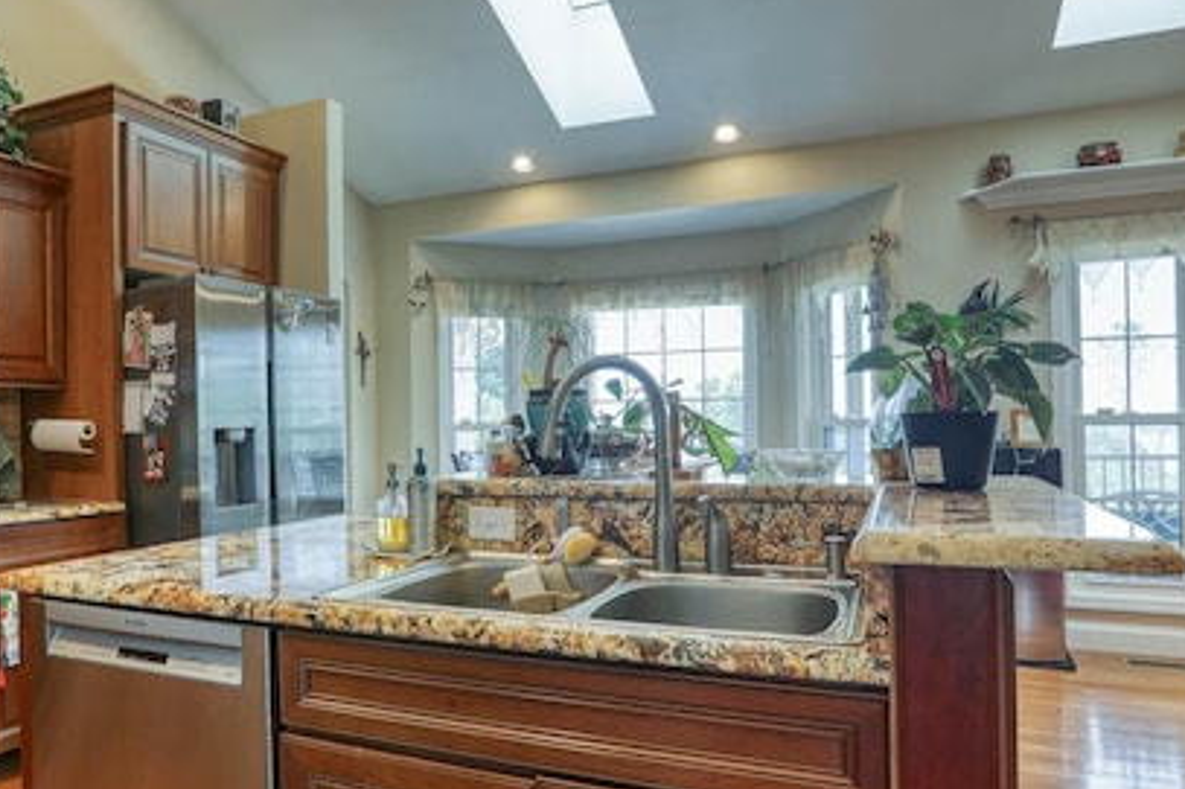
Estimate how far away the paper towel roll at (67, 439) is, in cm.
335.5
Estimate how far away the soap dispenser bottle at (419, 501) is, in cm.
189.0
